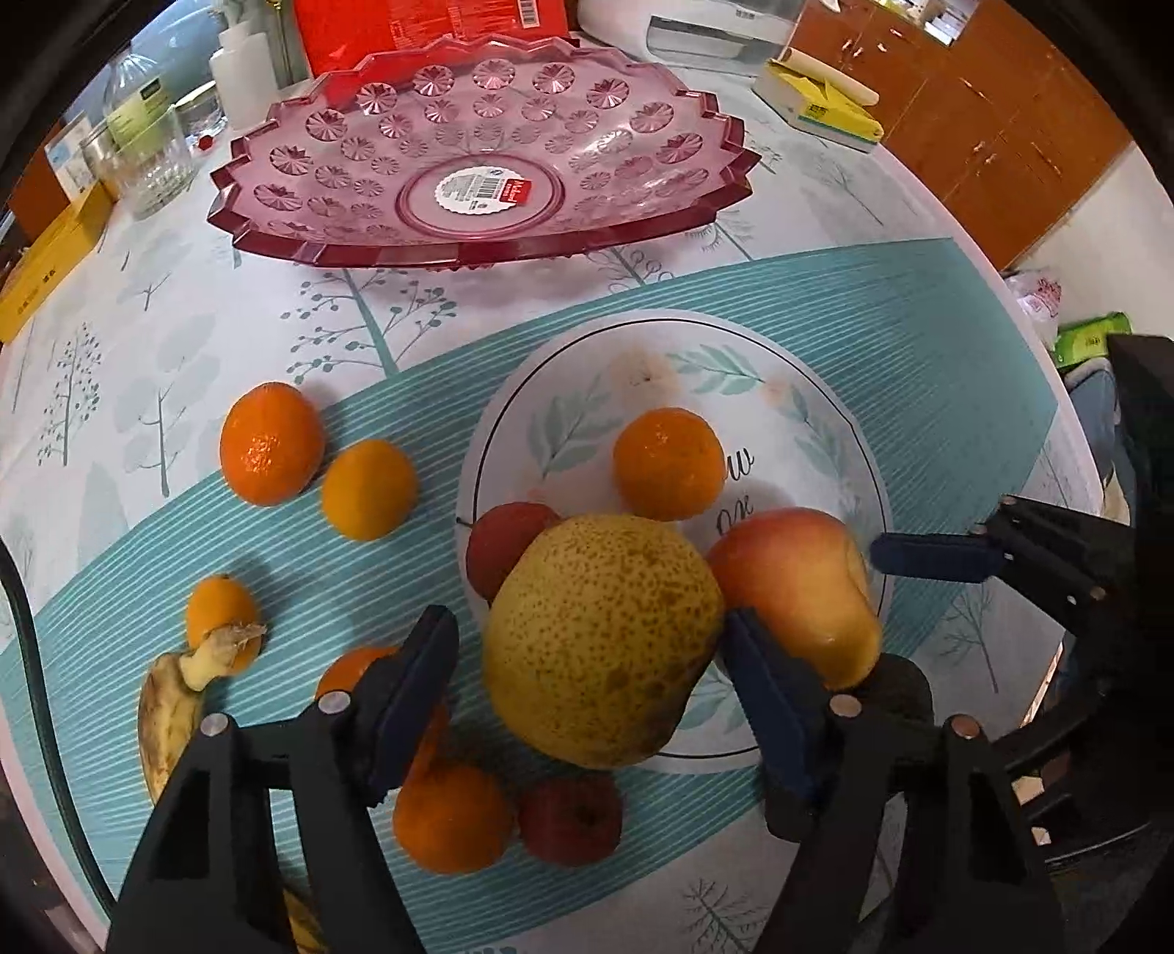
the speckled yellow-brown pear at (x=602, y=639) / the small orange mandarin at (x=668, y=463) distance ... 7 centimetres
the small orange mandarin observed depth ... 14 centimetres
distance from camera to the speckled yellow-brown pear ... 9 centimetres
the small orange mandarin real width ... 4 centimetres
